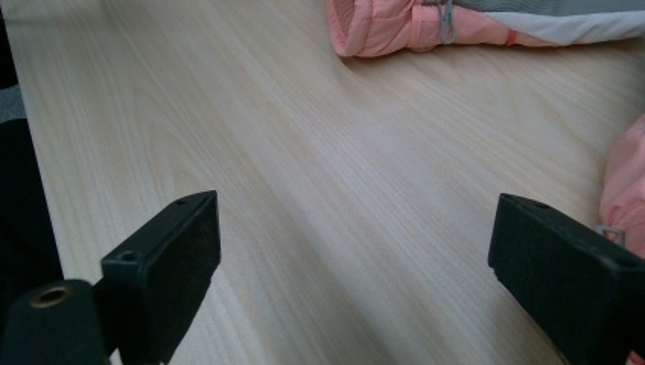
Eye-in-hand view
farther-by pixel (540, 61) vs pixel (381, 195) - 3.3 centimeters
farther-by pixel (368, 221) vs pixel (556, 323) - 8.6 centimeters
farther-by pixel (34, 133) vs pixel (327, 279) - 6.7 centimeters
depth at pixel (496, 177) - 16.1 centimeters
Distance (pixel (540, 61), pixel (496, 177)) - 9.0 centimeters
